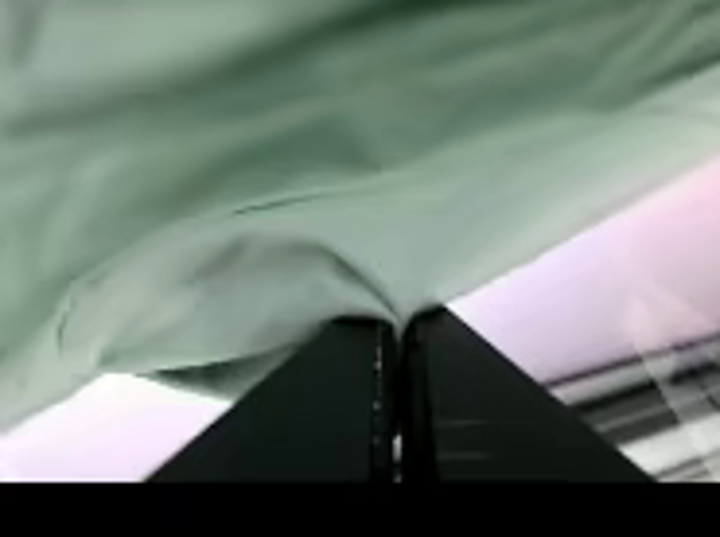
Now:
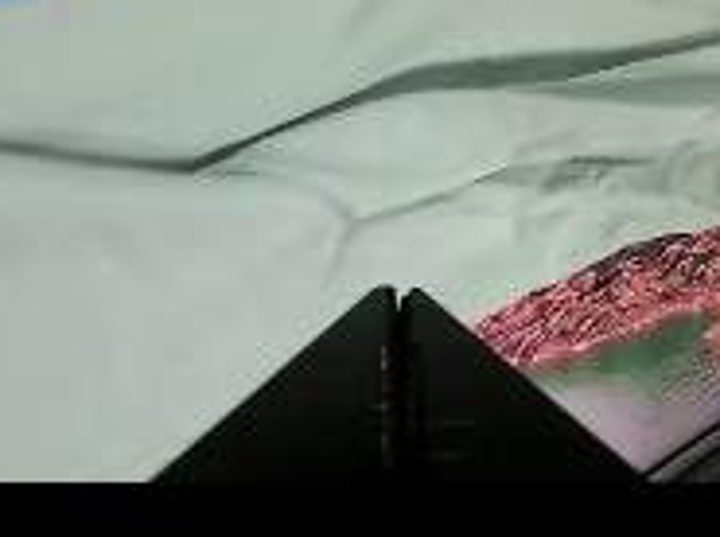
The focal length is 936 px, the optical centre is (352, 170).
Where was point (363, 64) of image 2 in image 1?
out of view
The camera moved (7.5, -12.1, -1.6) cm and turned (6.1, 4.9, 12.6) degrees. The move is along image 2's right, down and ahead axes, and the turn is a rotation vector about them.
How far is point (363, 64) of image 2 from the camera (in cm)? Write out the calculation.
Match in image 1: out of view, so can't triangulate
Estimated depth ≈ 35.6 cm
